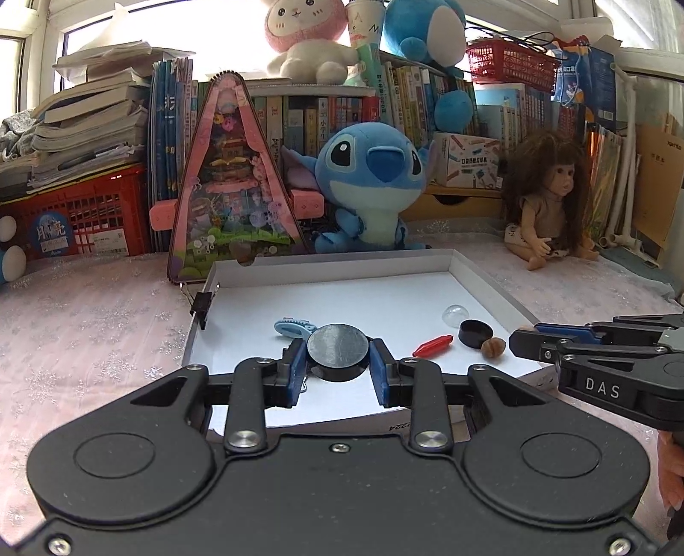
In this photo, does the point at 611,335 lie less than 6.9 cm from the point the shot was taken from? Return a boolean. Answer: False
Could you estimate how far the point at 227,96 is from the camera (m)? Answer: 0.291 m.
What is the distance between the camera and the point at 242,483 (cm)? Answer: 4.6 cm.
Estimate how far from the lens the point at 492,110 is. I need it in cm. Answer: 51.4 cm.
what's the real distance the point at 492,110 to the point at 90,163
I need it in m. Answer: 0.689 m.
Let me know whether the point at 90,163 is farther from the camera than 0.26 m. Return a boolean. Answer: True
